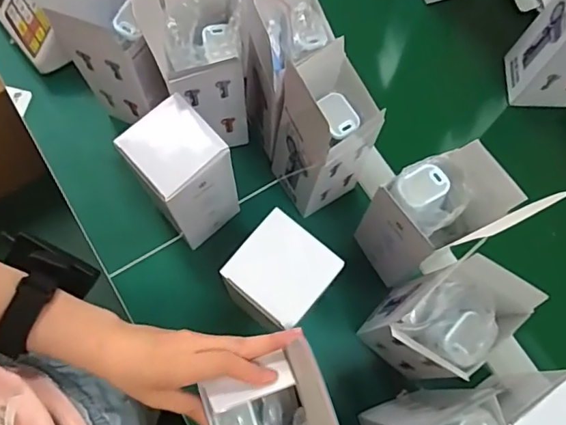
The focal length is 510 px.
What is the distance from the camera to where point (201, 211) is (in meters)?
0.483

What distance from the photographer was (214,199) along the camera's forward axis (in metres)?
0.487

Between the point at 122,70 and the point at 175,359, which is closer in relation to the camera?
the point at 175,359

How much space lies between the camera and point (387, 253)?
495 mm

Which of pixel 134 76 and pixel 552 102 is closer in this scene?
pixel 134 76

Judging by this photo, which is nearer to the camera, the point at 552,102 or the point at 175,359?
the point at 175,359

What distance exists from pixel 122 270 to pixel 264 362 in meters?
0.249

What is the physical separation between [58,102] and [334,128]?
361 millimetres

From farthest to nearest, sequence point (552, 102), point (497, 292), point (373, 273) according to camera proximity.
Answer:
1. point (552, 102)
2. point (373, 273)
3. point (497, 292)

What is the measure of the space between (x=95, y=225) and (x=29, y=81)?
0.201 metres

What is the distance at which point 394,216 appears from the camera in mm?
438

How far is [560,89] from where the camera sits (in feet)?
1.999

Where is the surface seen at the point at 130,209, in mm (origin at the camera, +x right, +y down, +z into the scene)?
(-176, -3, 588)

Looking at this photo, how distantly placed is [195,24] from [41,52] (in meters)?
0.223

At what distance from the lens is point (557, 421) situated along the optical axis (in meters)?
0.371

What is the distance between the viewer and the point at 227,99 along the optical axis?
505 mm

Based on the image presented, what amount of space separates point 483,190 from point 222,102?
254 mm

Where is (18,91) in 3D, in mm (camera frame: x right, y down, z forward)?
(-319, -145, 613)

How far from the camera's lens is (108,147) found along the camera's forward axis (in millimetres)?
611

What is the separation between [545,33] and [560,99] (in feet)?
0.308

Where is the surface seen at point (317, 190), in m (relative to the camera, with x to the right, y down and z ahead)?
(0.034, -0.021, 0.511)

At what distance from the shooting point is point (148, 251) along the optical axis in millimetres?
564

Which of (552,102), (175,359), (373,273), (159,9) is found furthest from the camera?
(552,102)
